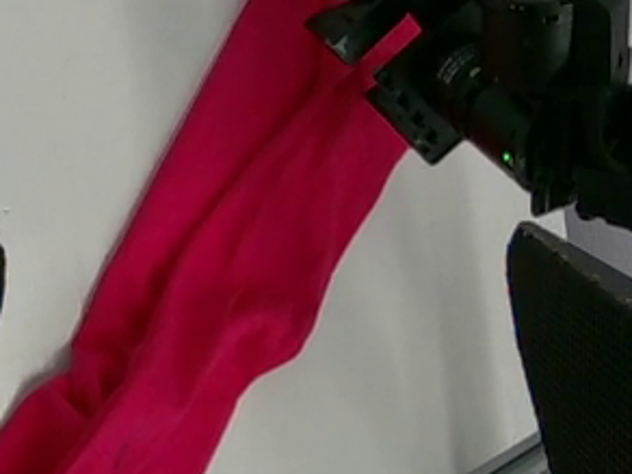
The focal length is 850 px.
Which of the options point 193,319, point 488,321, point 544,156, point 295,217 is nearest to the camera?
point 544,156

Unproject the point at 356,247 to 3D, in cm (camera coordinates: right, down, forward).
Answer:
(3.0, 0.6, 65.7)

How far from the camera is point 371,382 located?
666mm

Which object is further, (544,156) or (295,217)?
(295,217)

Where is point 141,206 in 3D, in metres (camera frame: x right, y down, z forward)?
(-0.105, -0.019, 0.505)

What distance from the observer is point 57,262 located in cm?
46.2

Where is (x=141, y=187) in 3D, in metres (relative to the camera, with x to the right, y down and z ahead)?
(-0.105, -0.031, 0.506)

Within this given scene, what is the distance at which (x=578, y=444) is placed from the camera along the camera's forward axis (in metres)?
0.122

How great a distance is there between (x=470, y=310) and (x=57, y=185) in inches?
16.99

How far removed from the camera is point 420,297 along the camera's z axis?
72.0 centimetres

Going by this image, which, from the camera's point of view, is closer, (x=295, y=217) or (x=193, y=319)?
(x=193, y=319)

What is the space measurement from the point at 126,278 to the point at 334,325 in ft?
0.646

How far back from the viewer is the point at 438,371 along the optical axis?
735 millimetres

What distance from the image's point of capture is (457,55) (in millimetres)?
499

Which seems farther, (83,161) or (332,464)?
(332,464)

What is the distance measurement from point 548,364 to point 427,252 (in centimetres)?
60.2

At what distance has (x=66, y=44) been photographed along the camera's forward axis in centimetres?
46.8

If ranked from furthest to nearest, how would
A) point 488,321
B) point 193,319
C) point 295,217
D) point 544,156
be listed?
1. point 488,321
2. point 295,217
3. point 193,319
4. point 544,156

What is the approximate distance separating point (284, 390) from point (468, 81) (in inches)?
9.76

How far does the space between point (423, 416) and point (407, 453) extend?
0.111ft

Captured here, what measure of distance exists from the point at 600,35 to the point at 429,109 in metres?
0.137

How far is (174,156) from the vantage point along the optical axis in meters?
0.518

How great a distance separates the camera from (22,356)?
44.6 cm
